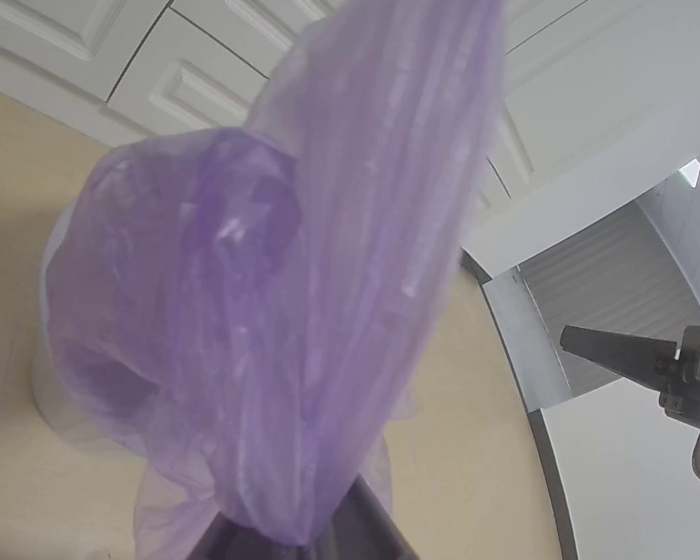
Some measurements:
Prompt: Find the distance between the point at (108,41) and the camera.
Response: 32.6 cm

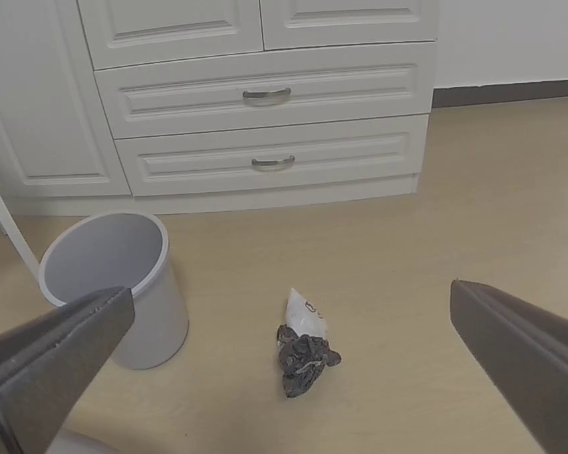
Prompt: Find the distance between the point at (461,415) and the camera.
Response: 54.7 cm

